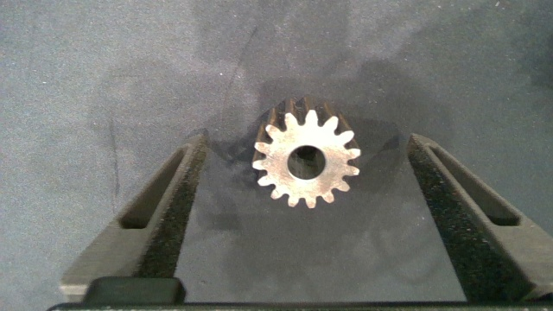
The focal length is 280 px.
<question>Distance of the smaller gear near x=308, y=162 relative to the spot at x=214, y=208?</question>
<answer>5.9 centimeters</answer>
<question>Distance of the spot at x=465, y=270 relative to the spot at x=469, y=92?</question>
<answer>7.6 centimeters</answer>
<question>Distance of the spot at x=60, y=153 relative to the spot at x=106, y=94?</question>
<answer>4.3 centimeters</answer>
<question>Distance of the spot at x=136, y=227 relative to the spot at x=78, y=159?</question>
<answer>8.4 centimeters</answer>
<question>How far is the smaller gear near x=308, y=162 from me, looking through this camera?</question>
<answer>12.1 centimeters</answer>
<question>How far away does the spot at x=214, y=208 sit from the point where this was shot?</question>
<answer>14.8 centimeters</answer>
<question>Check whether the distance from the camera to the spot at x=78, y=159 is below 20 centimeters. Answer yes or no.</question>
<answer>Yes</answer>
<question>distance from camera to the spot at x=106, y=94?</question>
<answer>12.4 centimeters</answer>
